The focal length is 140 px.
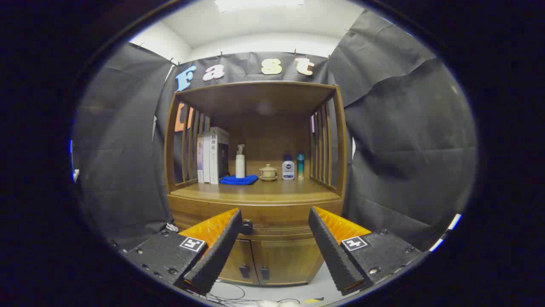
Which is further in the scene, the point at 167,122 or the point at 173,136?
the point at 173,136

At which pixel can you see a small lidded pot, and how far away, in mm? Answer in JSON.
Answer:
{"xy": [268, 172], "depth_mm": 606}

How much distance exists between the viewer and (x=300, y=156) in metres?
0.66

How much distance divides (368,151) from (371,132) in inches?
5.99

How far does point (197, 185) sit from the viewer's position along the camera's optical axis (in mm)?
468

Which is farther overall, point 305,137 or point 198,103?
point 305,137

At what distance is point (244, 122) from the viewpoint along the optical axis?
0.67 meters

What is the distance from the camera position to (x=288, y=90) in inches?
14.95

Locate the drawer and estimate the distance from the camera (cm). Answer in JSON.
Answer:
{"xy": [279, 215], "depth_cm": 32.7}

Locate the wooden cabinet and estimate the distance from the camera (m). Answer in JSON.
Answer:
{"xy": [255, 200], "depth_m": 0.354}

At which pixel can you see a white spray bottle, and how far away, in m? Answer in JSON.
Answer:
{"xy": [240, 161], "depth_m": 0.631}

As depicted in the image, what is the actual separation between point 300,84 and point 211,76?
3.582ft

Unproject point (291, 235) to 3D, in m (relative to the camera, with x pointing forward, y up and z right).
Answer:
(0.323, -0.257, 0.042)

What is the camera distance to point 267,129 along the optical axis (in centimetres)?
67.9

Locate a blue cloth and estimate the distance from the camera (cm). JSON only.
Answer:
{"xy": [238, 180], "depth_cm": 53.2}

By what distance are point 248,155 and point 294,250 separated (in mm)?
527

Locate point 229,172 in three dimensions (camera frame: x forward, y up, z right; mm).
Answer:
(672, -96, -241)

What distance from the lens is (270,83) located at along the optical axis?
0.34 m

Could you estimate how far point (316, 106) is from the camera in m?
0.52

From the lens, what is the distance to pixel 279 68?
1.01 meters

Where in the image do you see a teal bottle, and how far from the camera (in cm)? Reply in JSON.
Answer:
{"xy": [300, 166], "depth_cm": 67.0}

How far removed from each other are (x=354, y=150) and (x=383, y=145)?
333mm

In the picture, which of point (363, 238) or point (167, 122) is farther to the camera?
point (167, 122)
